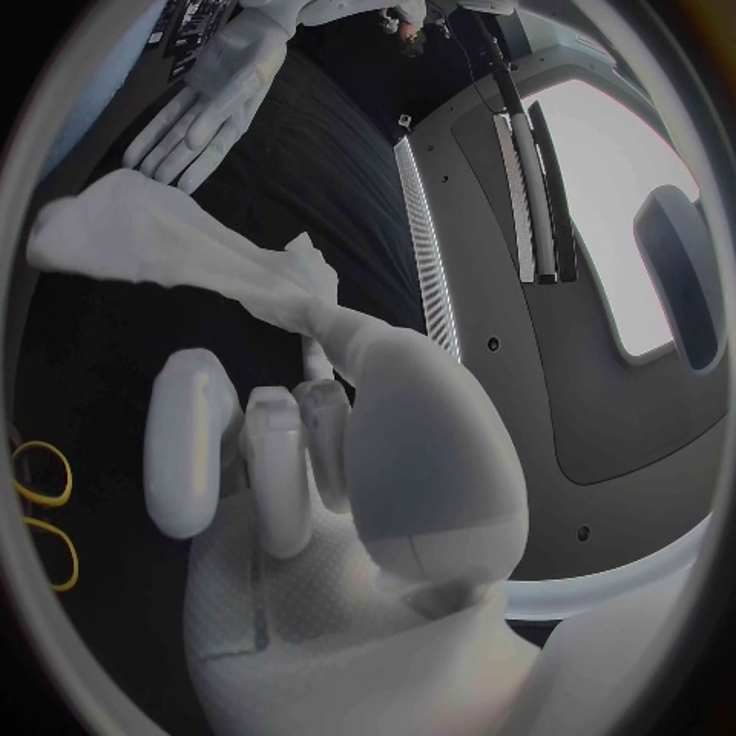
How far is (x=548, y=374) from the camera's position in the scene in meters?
0.898

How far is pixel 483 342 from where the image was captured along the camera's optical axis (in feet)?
4.036

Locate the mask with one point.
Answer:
[170,247]

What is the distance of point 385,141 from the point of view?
2056 mm

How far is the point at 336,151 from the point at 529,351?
1638 millimetres

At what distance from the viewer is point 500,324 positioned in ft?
3.785

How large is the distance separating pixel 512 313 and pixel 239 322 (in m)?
1.442

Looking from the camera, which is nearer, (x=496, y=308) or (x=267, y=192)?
(x=267, y=192)

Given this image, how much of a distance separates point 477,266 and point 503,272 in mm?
207

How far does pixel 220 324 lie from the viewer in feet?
1.608

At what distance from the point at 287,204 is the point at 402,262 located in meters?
1.008

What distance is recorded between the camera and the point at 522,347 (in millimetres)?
1035

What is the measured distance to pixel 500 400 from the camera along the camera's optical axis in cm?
109.7

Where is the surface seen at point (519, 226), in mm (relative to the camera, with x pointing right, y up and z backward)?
(351, 255, -343)

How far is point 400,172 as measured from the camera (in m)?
2.070

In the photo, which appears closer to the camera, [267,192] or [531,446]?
[267,192]

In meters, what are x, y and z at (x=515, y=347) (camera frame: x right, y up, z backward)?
(0.945, 0.103, -1.064)

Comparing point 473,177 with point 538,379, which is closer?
point 538,379
